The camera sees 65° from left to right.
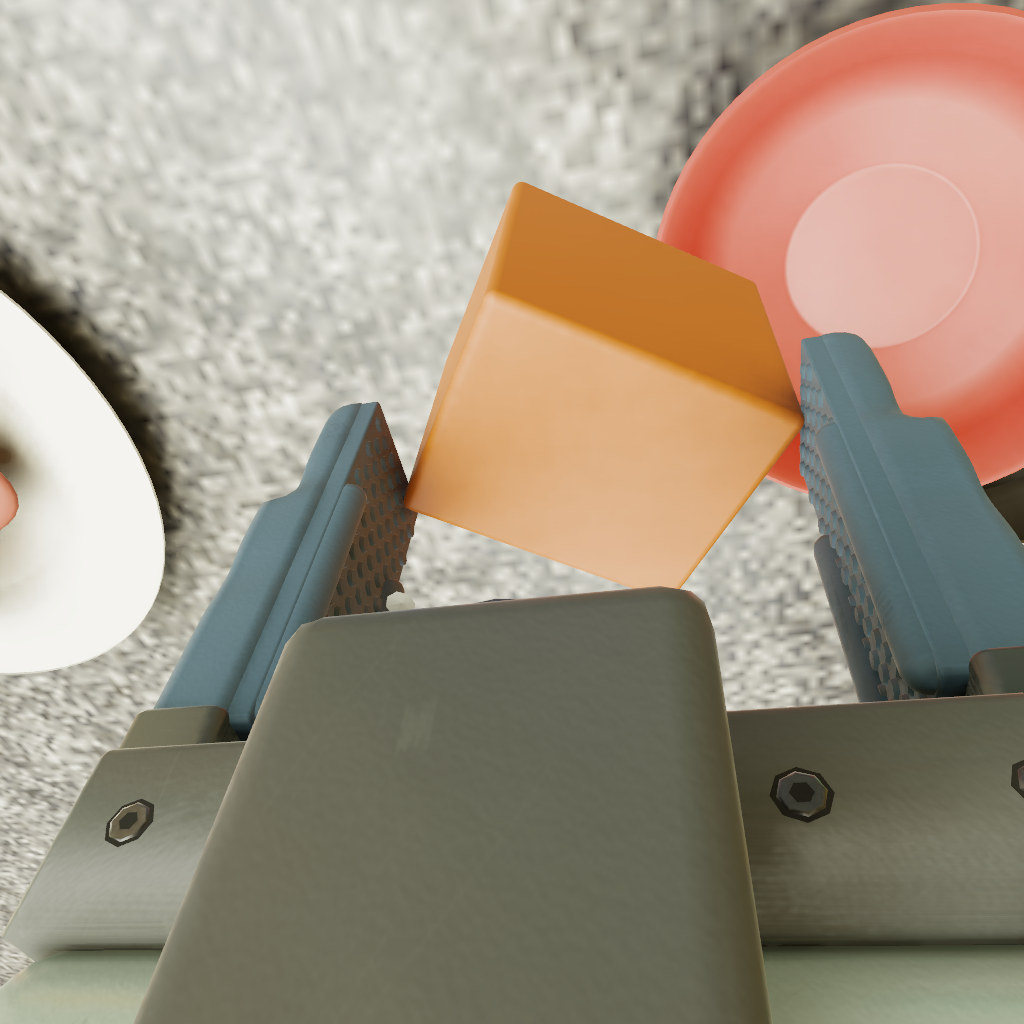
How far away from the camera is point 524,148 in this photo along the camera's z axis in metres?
0.350

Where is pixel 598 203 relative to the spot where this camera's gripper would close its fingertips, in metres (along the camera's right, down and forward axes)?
(0.024, -0.123, 0.205)

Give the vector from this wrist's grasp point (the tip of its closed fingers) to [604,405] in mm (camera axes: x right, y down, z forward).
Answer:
(1, -3, -16)

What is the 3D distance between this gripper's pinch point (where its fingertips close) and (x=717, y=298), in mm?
41

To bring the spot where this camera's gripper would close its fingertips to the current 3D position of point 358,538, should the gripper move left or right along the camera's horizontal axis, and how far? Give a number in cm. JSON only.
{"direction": "left", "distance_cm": 4.1}

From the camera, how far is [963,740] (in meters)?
0.065

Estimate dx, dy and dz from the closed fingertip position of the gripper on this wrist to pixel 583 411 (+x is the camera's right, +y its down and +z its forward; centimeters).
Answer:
(-0.3, -0.2, -1.5)

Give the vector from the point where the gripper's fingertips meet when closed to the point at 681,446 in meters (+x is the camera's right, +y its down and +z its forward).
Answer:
(0.015, 0.004, -0.012)

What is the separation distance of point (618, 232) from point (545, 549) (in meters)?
0.070

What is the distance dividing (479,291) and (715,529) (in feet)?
0.211

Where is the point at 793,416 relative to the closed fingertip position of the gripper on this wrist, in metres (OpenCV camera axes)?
(0.033, -0.001, -0.017)

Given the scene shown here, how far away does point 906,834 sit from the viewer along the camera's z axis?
2.38 inches

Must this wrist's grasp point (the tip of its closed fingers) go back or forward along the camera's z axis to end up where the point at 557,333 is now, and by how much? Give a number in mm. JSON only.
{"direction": "back", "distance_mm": 24}

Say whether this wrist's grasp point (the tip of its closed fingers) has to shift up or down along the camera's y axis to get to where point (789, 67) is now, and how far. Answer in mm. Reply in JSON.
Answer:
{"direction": "up", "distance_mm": 139}

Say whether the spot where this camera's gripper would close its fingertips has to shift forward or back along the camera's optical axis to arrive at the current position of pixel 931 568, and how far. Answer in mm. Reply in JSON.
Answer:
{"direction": "back", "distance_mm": 64}

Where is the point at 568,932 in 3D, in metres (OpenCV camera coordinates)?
(0.003, 0.020, 0.039)

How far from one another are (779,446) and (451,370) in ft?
0.201

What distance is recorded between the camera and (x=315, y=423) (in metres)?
0.451

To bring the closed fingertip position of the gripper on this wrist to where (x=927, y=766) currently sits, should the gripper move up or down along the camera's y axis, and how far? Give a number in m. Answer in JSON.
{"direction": "down", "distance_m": 0.036}

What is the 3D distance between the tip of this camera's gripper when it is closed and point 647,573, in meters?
0.031
